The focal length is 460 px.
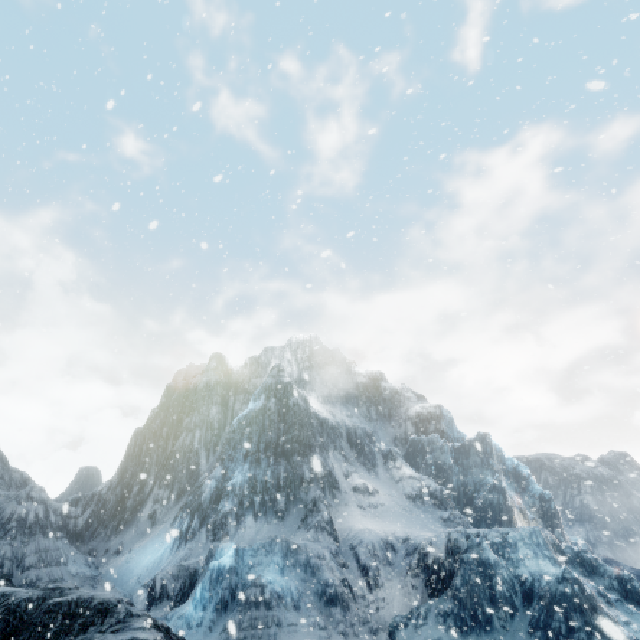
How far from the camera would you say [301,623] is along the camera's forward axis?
57.2 ft

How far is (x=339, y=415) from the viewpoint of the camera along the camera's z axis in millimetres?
45999

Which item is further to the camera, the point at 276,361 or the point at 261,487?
the point at 276,361

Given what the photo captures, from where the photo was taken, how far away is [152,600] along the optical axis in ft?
72.6

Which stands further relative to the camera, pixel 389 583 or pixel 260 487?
pixel 260 487

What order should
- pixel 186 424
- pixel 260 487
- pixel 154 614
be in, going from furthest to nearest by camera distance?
pixel 186 424 → pixel 260 487 → pixel 154 614

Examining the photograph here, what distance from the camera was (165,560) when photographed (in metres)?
29.2

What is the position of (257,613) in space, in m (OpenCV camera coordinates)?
(-2.49, 11.74, 17.02)

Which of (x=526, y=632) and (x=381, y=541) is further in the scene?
(x=381, y=541)

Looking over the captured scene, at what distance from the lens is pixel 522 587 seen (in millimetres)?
19908

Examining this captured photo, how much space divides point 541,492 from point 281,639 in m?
30.6

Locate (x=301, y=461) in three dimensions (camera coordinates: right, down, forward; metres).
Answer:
(-1.41, 10.87, 33.18)

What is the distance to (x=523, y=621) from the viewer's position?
18363 mm

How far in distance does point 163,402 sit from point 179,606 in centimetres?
2836

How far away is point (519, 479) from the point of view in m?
40.6

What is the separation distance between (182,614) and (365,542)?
33.3 ft

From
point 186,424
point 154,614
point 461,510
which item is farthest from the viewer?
point 186,424

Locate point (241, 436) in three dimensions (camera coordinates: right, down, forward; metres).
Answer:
(-6.18, 9.41, 34.71)

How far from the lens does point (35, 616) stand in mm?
11419

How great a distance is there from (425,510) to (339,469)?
23.0ft

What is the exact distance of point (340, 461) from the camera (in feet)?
119

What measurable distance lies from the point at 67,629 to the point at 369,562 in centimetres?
1485

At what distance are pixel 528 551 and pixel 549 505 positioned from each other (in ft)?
64.1
